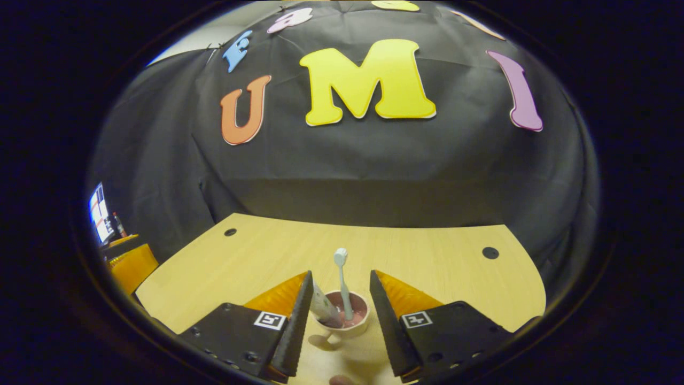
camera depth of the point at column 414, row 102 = 35.2 centimetres
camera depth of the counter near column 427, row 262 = 36.2 centimetres
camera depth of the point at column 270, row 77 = 43.6 centimetres
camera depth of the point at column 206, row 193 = 69.3 centimetres
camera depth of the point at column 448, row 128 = 34.4 centimetres
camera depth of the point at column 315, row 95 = 42.6 centimetres
